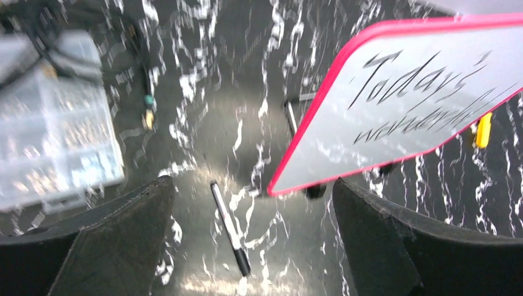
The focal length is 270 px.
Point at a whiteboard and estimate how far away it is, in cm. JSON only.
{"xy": [422, 74], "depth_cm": 24.2}
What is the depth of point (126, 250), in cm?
9.5
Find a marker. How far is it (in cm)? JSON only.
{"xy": [244, 265], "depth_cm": 37.4}
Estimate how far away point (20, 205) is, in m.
0.292
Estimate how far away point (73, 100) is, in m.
0.326
